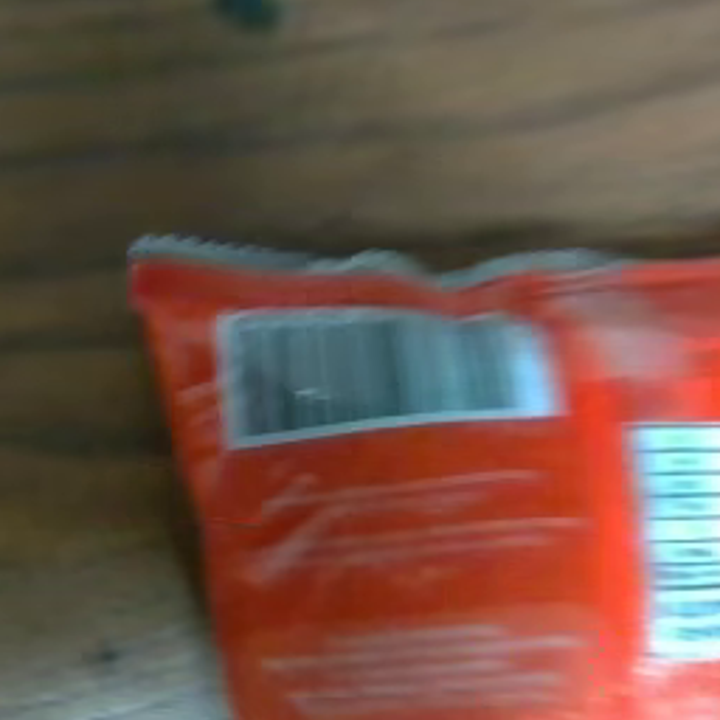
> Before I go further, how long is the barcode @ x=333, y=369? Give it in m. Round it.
~0.04 meters
